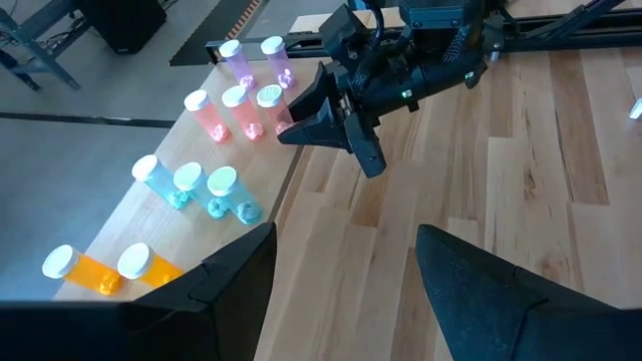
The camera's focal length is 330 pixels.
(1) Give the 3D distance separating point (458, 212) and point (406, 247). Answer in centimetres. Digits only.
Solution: 8.4
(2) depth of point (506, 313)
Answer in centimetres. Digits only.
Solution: 6.4
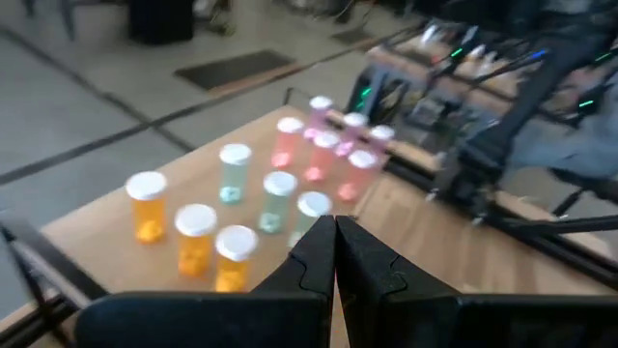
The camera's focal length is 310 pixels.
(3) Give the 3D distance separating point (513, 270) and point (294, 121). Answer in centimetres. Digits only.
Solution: 51.2
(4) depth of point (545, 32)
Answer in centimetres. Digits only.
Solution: 31.0
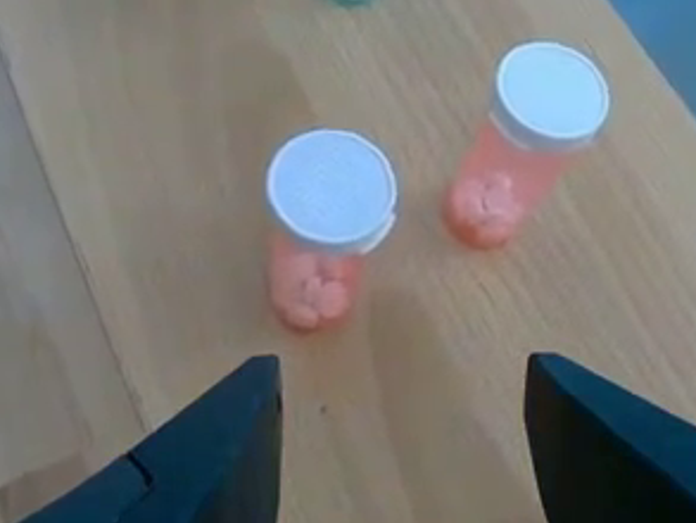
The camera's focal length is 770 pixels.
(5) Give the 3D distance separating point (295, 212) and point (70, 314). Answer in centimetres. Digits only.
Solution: 23.4
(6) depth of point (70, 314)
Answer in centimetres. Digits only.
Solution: 35.2
